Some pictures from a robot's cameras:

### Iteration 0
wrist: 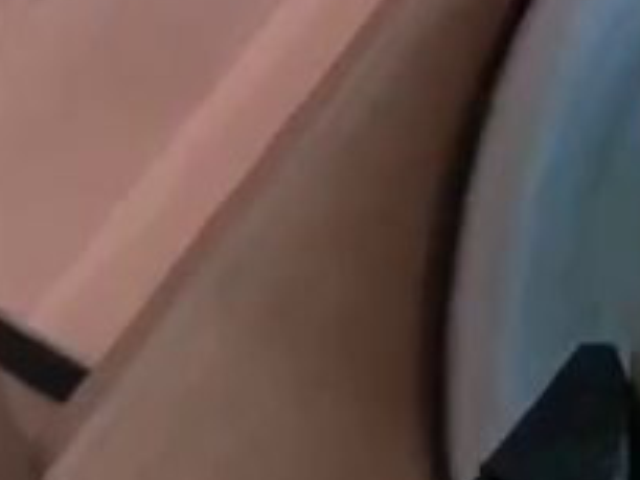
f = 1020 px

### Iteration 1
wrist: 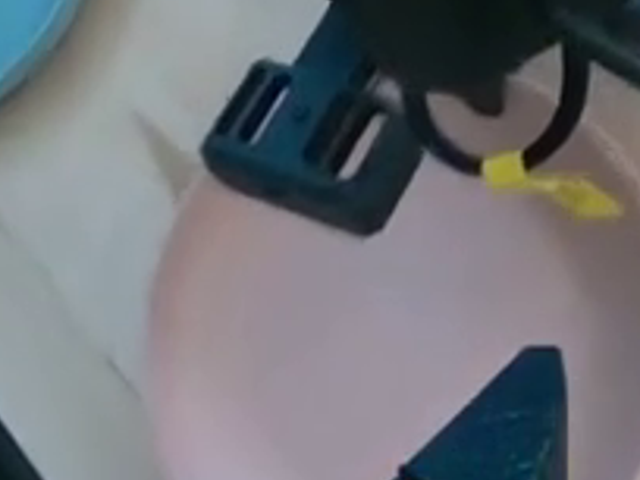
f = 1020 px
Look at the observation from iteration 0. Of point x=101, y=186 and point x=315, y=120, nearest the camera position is point x=315, y=120.
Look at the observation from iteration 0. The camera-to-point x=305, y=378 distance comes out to fifteen centimetres.
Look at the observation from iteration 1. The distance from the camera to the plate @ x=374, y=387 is thirty-nine centimetres.
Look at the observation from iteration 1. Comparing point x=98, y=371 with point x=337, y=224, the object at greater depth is point x=98, y=371.
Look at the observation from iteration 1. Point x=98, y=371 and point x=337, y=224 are nineteen centimetres apart.
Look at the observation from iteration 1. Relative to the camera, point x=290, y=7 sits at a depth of forty-three centimetres.
